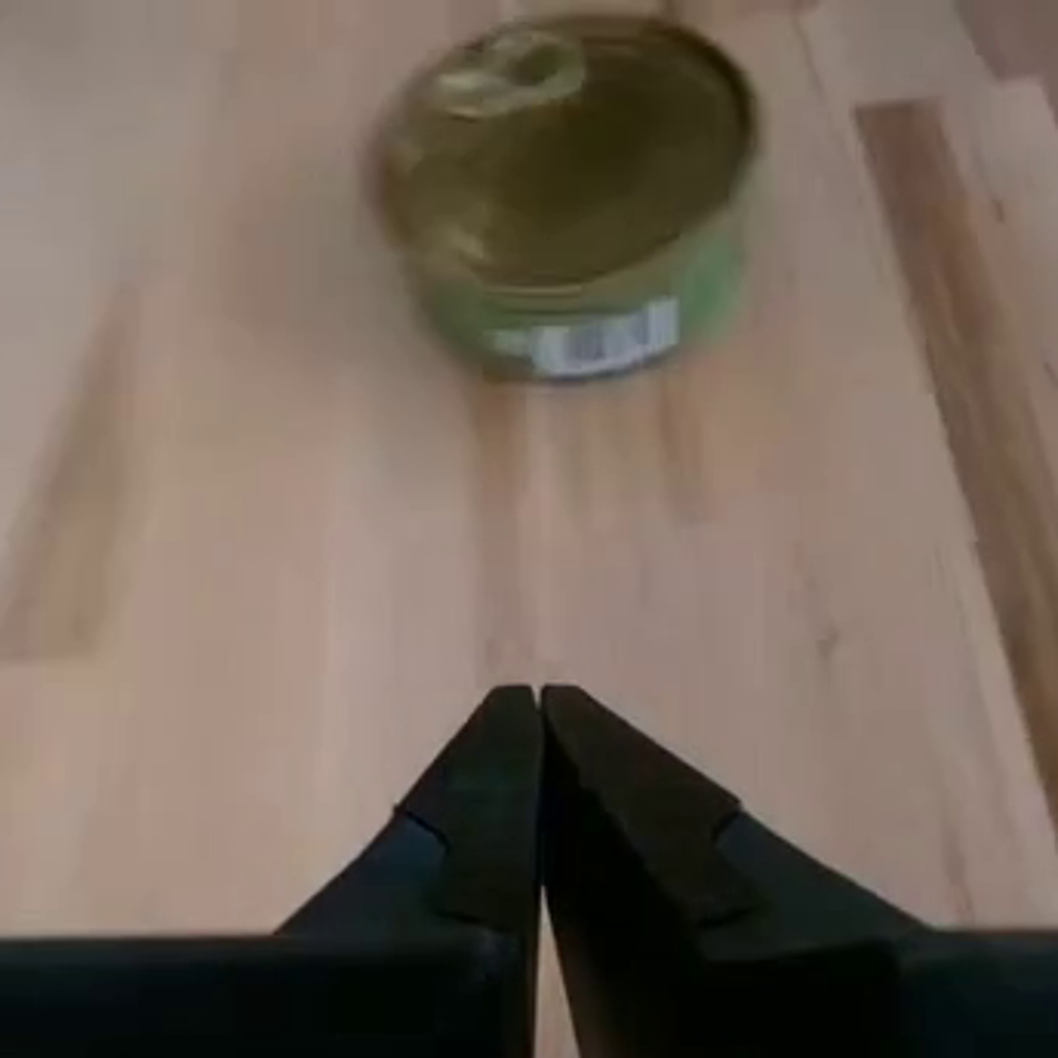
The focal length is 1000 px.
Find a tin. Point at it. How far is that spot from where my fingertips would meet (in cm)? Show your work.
Where the fingertips would meet: at (549, 723), depth ≈ 10.9 cm
Tin: at (567, 152), depth ≈ 22.1 cm
Forward = object depth - fingertip depth = 22.1 - 10.9 = 11.2 cm
Right of the fingertips ≈ 1.5 cm
Down from the fingertips ≈ -10.8 cm
Total distance = √(forward² + right² + down²) = √(11.2² + 1.5² + (-10.8)²) = 15.6 cm
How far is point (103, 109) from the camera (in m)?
0.317
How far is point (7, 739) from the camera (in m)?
0.219
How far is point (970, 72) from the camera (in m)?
0.255
